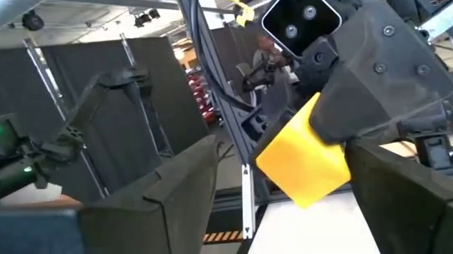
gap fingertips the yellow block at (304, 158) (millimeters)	10
